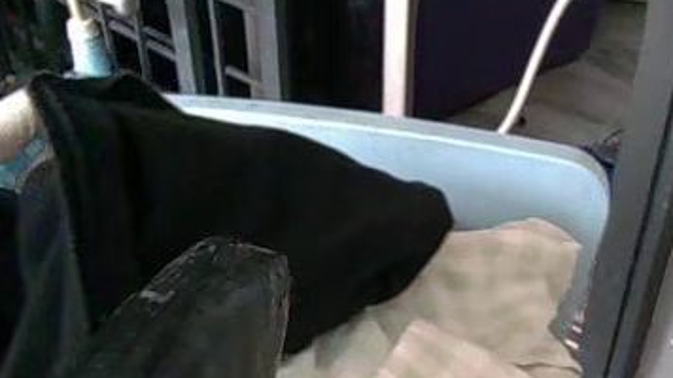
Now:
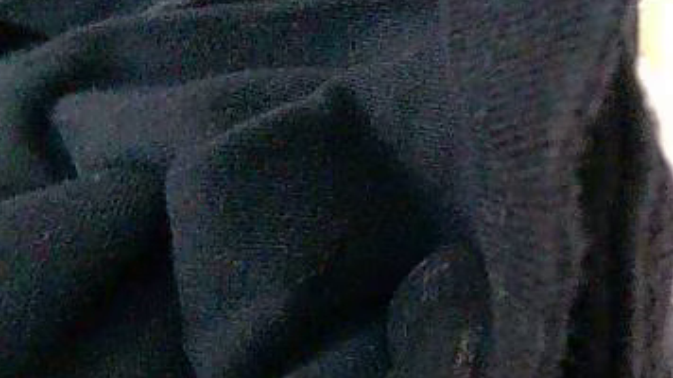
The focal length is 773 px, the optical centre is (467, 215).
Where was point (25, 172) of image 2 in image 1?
out of view
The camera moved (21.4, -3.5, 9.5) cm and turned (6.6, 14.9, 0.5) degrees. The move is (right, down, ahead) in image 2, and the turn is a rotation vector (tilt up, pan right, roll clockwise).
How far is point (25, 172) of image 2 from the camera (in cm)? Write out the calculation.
In image 1: out of view, so can't triangulate
Depth ≈ 11.3 cm
